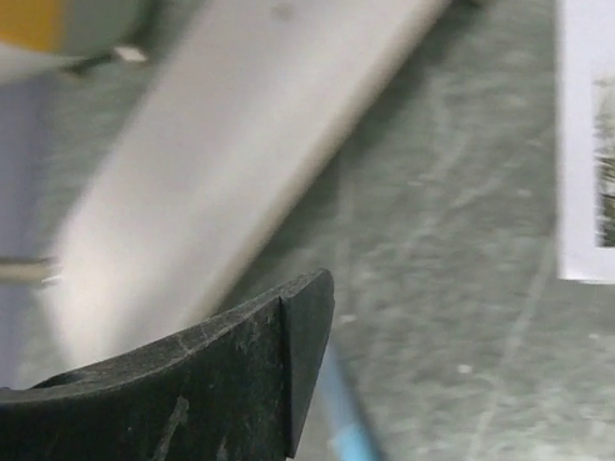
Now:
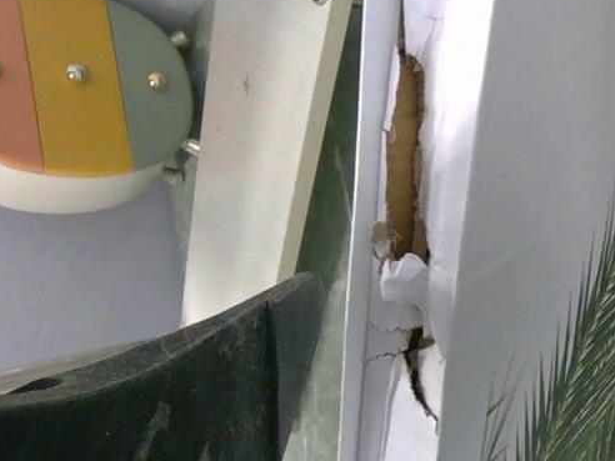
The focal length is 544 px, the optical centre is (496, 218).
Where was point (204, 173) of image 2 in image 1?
[169, 85]
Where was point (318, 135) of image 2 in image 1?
[369, 91]
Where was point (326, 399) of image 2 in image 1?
hidden
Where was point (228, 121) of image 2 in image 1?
[235, 42]
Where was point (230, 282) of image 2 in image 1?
[168, 216]
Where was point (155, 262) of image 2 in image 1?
[2, 169]
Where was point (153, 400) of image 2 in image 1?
on the gripper
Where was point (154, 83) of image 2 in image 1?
out of view
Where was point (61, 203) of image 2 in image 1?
out of view
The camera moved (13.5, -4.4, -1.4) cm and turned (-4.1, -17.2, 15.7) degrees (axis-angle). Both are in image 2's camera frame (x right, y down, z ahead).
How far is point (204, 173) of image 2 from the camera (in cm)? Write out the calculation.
Same point in image 1: (169, 85)
Lens distortion: small
With the camera's turn undone = (169, 85) rotated by (4.1, 17.2, -15.7) degrees = (333, 126)
Parallax in x = 333 - 204 = 129 px
Pixels from centre = 333 - 496 = -163 px
Depth = (focal length * move right - pixels from centre * move ahead) / parallax = (544 * 13.5 - (-163) * (-1.4)) / 129 = (7344 - 228.2) / 129 = 7115.8 / 129 = 55.2 cm
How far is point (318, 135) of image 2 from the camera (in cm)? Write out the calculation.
Same point in image 1: (369, 91)
Lens distortion: small
With the camera's turn undone = (369, 91) rotated by (4.1, 17.2, -15.7) degrees = (498, 71)
Parallax in x = 498 - 318 = 180 px
Pixels from centre = 498 - 496 = 2 px
Depth = (focal length * move right - pixels from centre * move ahead) / parallax = (544 * 13.5 - 2 * (-1.4)) / 180 = (7344 - (-2.8)) / 180 = 7346.8 / 180 = 40.8 cm
